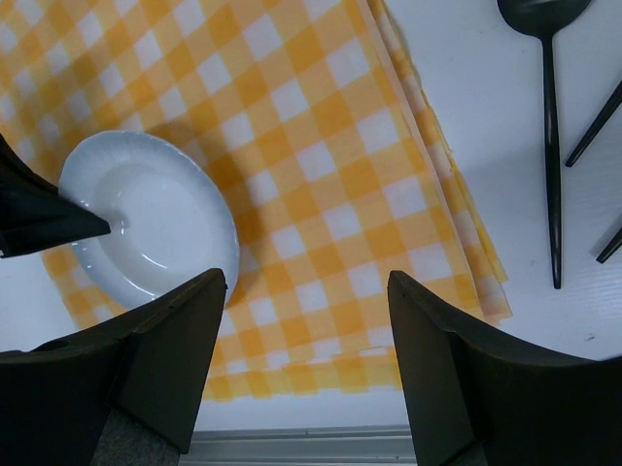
What's the depth of the spoon @ (x=538, y=18) in this frame in centimetres?
Answer: 21.8 centimetres
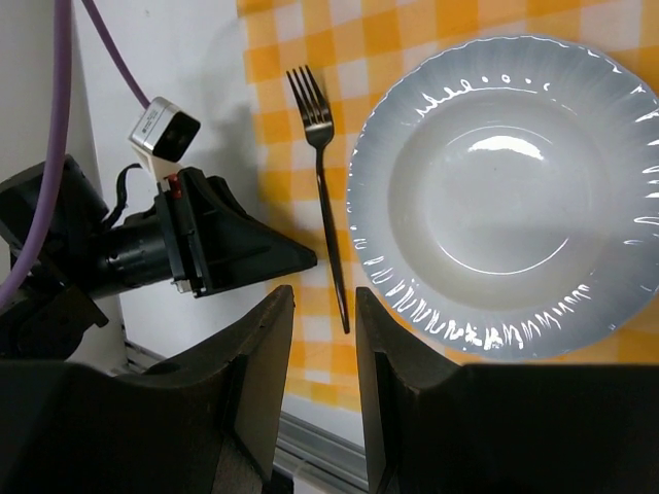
What's the depth of the black fork in this frame in centimetres?
Answer: 30.8 centimetres
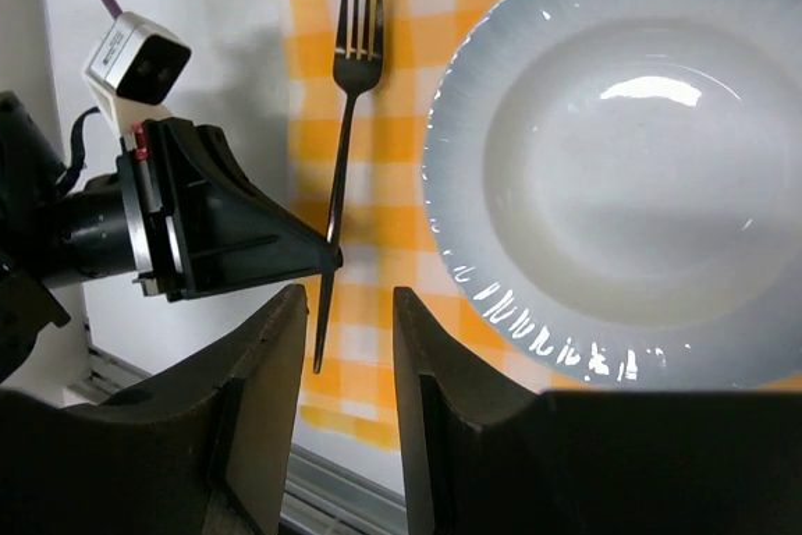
What's the depth of the black fork in this frame in centimetres?
Answer: 29.2 centimetres
